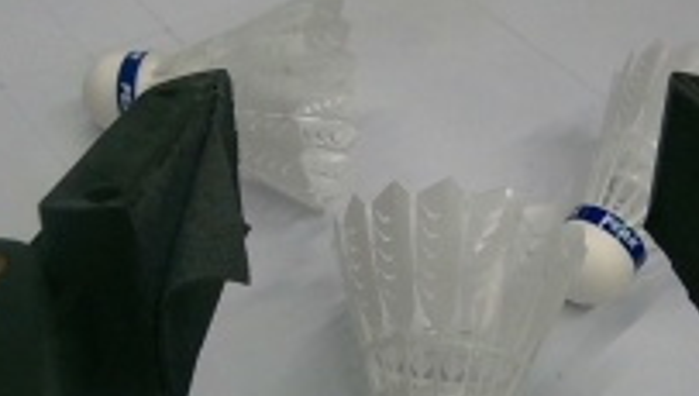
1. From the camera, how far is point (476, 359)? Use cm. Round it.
16 cm
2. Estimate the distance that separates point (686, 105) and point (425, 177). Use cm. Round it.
15 cm
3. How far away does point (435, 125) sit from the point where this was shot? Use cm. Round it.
26 cm
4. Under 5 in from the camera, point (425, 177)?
nope
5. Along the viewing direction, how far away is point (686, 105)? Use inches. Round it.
4 in
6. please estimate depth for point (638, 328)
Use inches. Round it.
8 in
